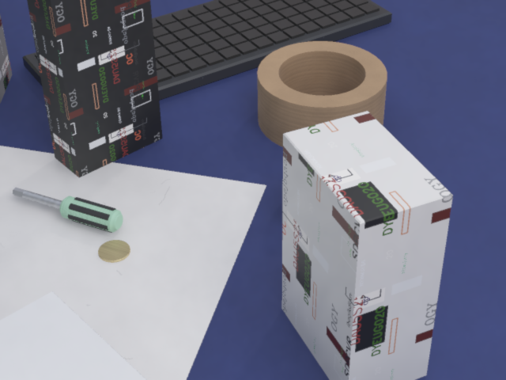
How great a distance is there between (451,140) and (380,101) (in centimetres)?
7.3

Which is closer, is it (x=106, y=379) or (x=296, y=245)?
(x=106, y=379)

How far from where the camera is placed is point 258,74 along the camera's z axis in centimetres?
81.4

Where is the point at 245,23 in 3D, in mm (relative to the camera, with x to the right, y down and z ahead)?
(-8, -170, 955)

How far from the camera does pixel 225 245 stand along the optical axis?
0.71 m

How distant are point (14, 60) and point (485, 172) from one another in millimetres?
475

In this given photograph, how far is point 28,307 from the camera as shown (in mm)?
554

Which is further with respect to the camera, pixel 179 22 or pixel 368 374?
pixel 179 22

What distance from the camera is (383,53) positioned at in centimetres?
93.6

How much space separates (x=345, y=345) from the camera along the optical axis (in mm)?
559

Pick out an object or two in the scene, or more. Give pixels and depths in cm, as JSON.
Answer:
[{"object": "box", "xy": [361, 248], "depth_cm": 50.6}]

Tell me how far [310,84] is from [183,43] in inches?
5.75

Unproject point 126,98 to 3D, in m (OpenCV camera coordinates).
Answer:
(-0.105, -0.075, 0.770)

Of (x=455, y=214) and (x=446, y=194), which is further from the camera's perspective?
(x=455, y=214)

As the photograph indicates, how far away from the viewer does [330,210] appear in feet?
1.73

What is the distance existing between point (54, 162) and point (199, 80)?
16.8cm

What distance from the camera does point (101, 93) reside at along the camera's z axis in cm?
75.0

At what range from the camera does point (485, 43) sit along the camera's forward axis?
94.8 cm
